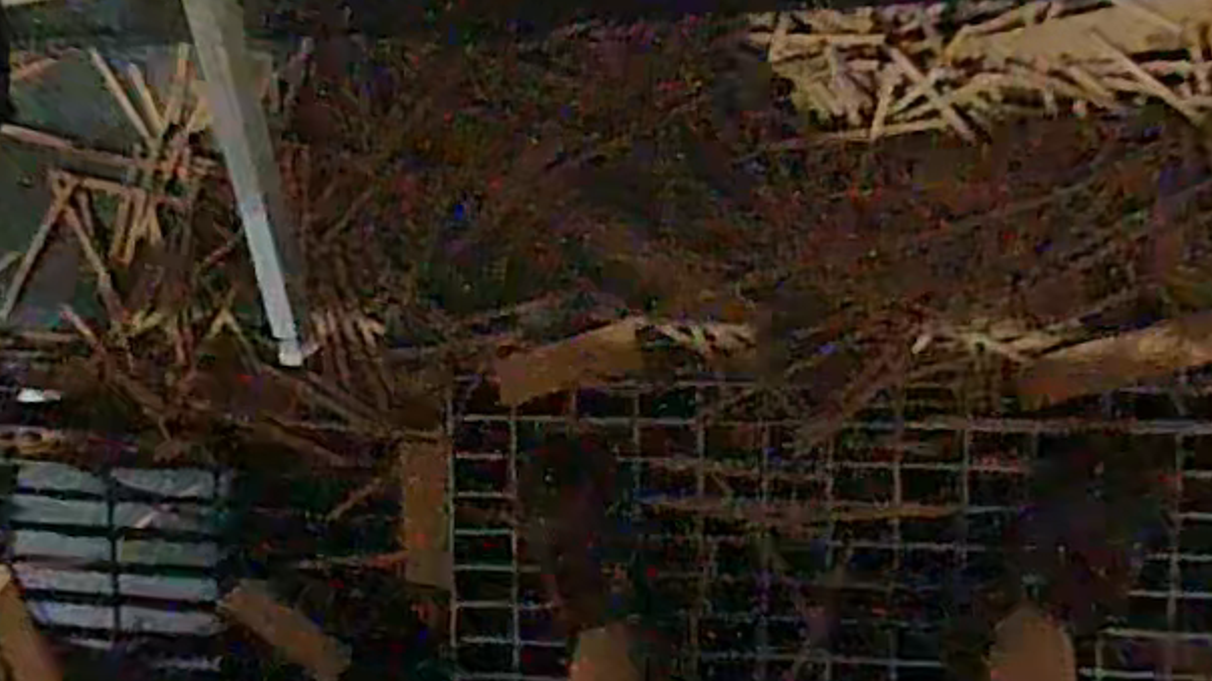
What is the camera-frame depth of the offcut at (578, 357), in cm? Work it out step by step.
Opposite edges: (495, 386), (642, 342)
Actual size across the line of sight ≈ 14.1 cm
Size in pixels = √((642 - 495)² + (386 - 342)²) = 153 px
Focal length ≈ 1130 px
Distance from the camera = focal length × actual size / size in pixels = 1130 × 14.1 / 153 = 104.1 cm
